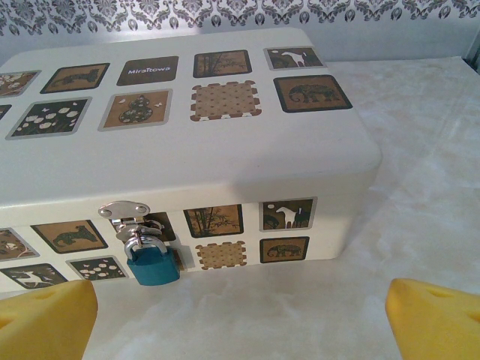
Question: If you kept only the pixel columns with index above width / 2, would the padlock at (154, 266) still be visible?
Answer: no

Question: Does the padlock at (154, 266) fall inside the right half of the frame?
Answer: no

